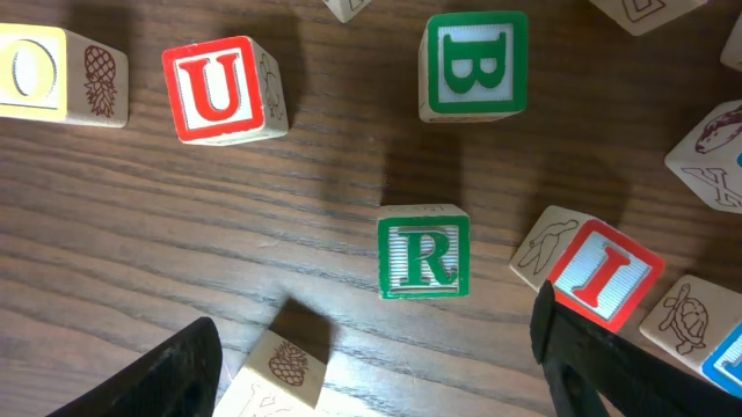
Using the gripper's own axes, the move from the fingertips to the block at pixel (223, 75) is 1.8 inches to the left, 2.3 inches up and 2.1 inches forward.
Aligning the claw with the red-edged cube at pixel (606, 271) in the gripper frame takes 3.0 inches to the right and 0.1 inches up.
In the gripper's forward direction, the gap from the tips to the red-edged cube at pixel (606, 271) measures 1.1 inches.
